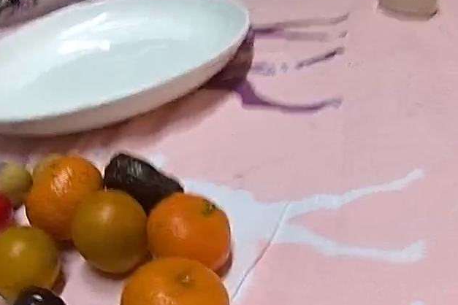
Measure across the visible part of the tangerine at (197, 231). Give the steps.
True size ≈ 3.6 cm
Edge pixels: (148, 220), (231, 239)
Apparent size = √((231 − 148)² + (239 − 220)²) = 85 px
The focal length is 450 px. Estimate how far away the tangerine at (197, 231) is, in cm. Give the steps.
Distance from the camera = focal length × true size / apparent size = 450 × 3.6 / 85 = 19.1 cm
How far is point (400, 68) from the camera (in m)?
0.300
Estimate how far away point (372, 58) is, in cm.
31.8
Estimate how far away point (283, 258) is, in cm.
19.8
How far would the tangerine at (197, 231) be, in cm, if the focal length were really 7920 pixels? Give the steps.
Distance from the camera = focal length × true size / apparent size = 7920 × 3.6 / 85 = 335.4 cm
